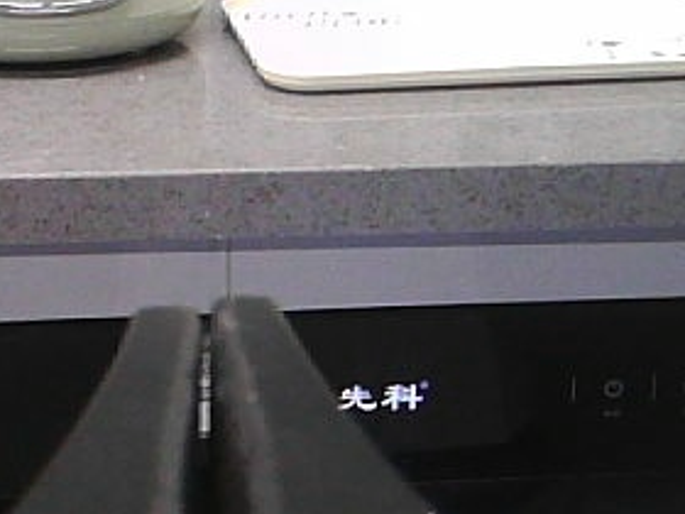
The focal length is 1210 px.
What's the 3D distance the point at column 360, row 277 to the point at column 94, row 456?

Approximately 60.2 cm

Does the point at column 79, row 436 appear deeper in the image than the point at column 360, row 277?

No

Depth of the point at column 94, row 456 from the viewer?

Approximately 8.9 cm

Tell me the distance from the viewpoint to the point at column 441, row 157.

Approximately 67.3 cm

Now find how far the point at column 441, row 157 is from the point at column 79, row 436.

Approximately 59.0 cm

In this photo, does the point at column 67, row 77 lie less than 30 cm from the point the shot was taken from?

No

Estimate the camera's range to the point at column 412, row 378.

Approximately 72.2 cm

